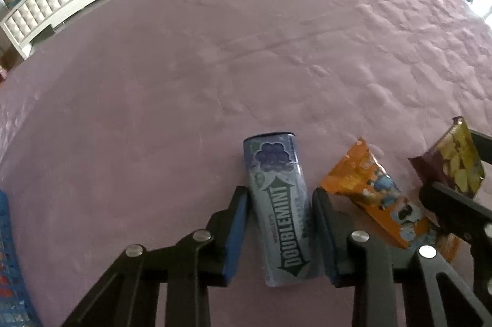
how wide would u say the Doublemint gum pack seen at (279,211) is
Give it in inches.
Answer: roughly 1.1 in
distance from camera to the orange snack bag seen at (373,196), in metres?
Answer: The orange snack bag seen at (373,196) sits about 0.106 m away.
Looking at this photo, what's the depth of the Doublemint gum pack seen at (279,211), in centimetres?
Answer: It's roughly 10.4 cm from the lens.
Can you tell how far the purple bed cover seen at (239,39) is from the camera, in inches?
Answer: Close to 6.8 in.
